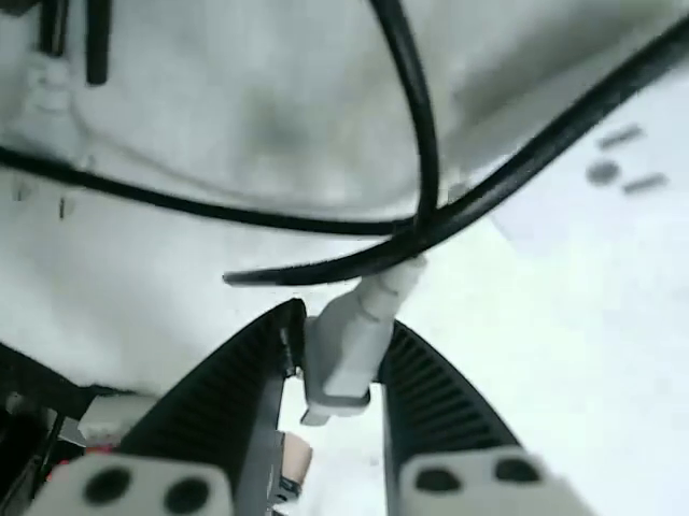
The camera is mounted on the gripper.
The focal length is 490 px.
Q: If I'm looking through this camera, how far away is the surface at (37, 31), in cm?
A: The depth is 11.7 centimetres.
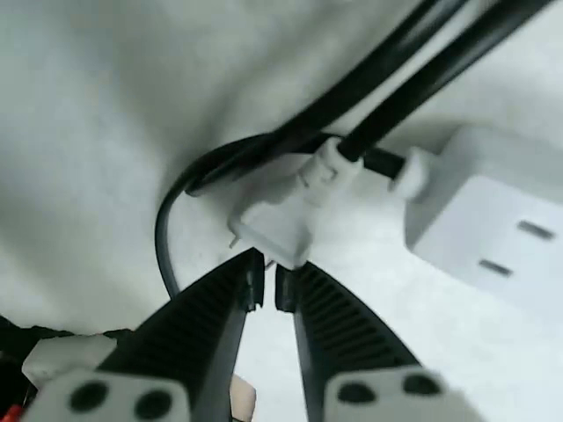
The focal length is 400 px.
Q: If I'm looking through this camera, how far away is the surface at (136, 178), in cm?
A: The depth is 11.9 centimetres.
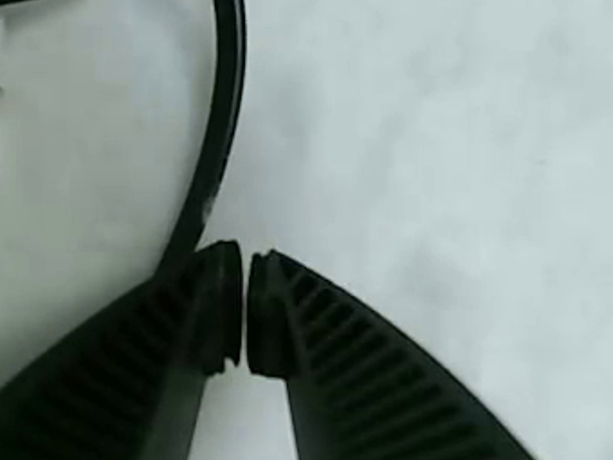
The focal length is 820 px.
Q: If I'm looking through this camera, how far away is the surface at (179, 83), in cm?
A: The depth is 13.7 centimetres.
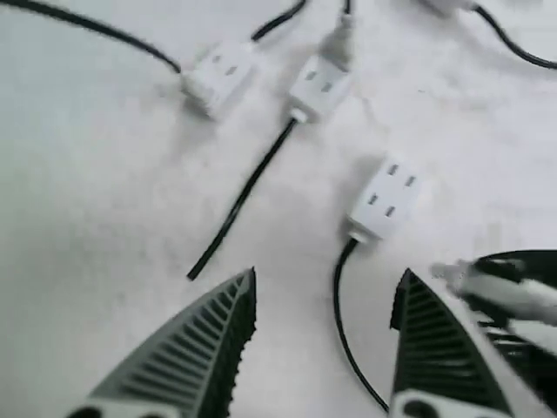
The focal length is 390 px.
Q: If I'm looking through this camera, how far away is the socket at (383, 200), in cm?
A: The depth is 23.4 centimetres.
